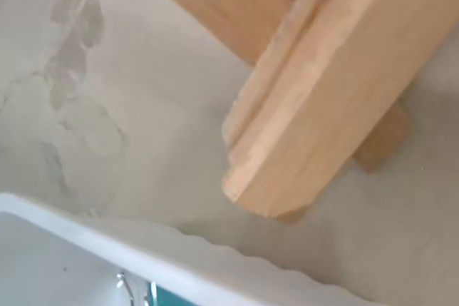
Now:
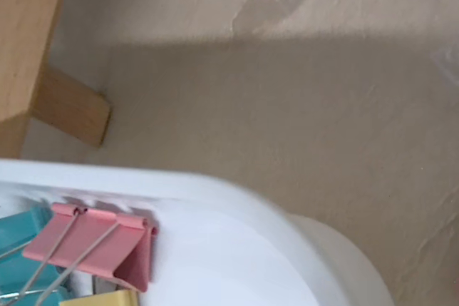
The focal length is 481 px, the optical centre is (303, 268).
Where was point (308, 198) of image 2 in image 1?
out of view
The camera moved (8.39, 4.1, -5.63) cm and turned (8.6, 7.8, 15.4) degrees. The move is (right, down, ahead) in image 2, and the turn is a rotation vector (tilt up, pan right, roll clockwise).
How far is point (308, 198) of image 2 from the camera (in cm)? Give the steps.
In image 1: out of view, so can't triangulate
Depth ≈ 16.6 cm
